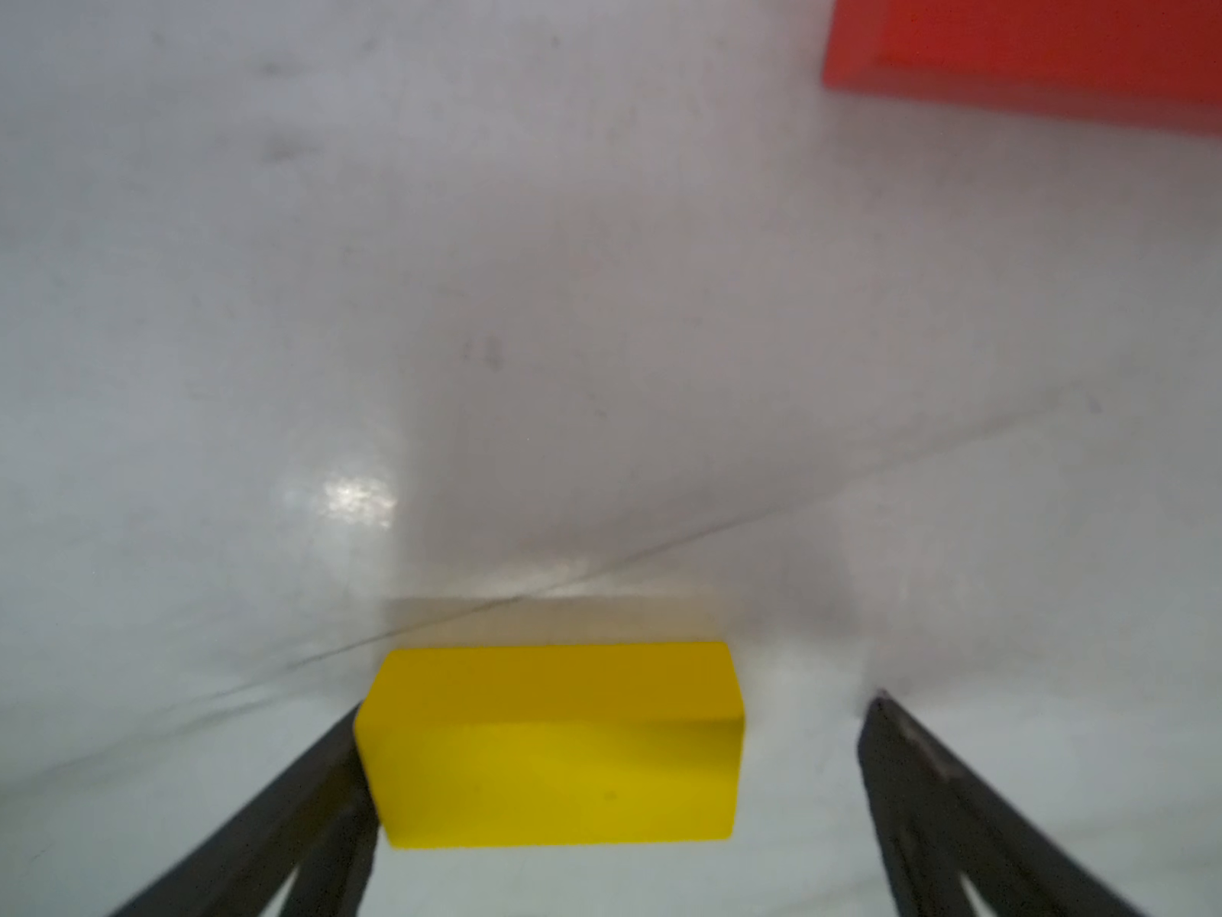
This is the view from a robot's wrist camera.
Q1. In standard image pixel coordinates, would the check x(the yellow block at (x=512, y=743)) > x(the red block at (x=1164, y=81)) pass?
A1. no

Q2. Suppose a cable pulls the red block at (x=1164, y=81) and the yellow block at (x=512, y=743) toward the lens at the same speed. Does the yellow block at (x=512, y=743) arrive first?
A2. no

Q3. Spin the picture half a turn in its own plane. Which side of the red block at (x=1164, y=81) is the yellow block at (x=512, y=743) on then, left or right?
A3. right

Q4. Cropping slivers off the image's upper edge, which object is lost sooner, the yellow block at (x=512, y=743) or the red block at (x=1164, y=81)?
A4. the red block

